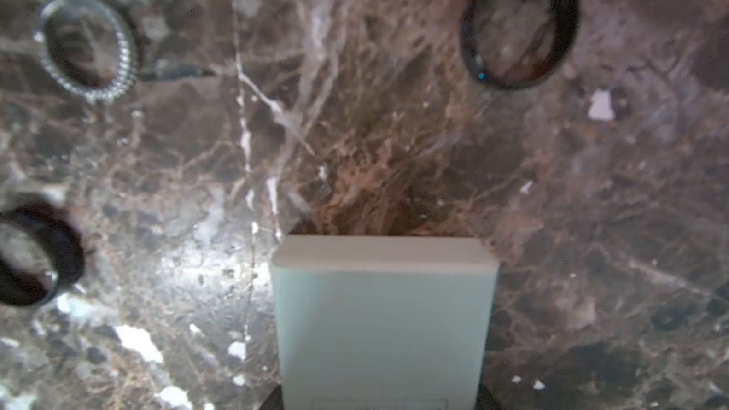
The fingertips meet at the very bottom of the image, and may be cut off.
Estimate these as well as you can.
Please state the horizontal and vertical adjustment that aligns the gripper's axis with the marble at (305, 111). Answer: 1.7 cm to the left; 7.7 cm up
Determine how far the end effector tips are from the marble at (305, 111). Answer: 8.0 cm
